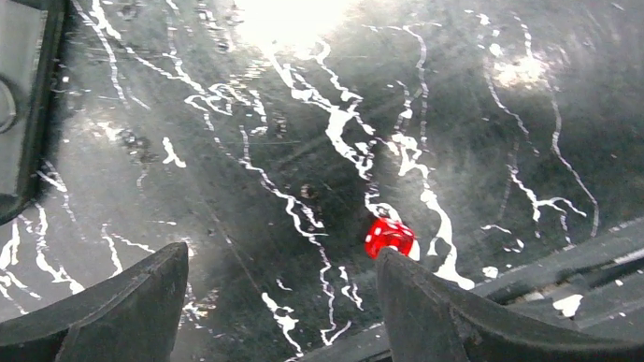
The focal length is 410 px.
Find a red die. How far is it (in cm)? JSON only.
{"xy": [391, 235], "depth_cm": 19.9}
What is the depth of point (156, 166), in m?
0.20
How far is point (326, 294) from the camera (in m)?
0.22
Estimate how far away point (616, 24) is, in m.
0.17
